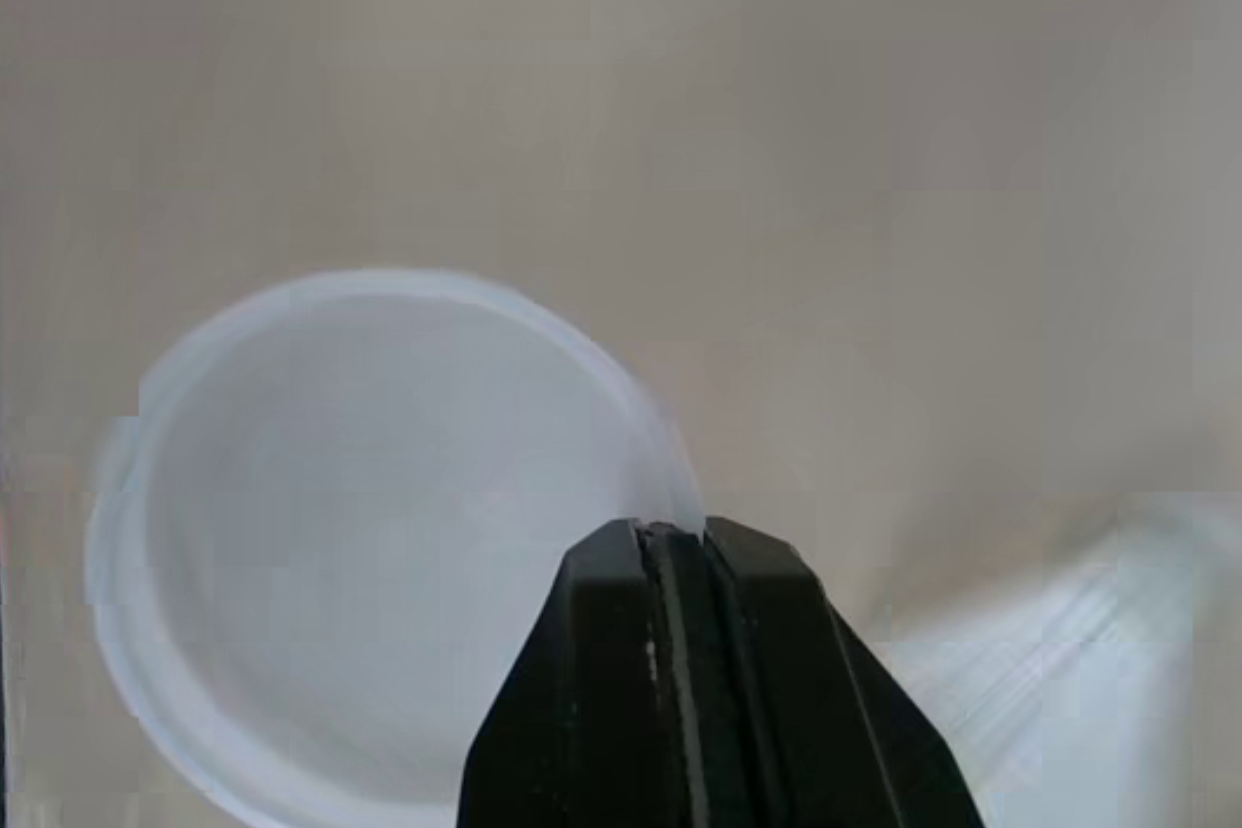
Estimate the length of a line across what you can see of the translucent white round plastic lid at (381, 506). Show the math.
Physical size ≈ 6.5 cm
Edges: (184, 775), (531, 303)
Size in the image = √((531 − 184)² + (775 − 303)²) = 586 px
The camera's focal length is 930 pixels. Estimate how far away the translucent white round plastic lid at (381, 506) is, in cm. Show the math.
Depth = focal length × physical size ÷ size in the image = 930 × 6.5 ÷ 586 = 10.3 cm
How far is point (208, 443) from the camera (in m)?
0.10
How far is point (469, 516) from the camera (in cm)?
11.2
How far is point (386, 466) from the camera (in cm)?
10.9
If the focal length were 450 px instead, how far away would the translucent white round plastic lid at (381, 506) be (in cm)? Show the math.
Depth = focal length × physical size ÷ size in the image = 450 × 6.5 ÷ 586 = 5.0 cm
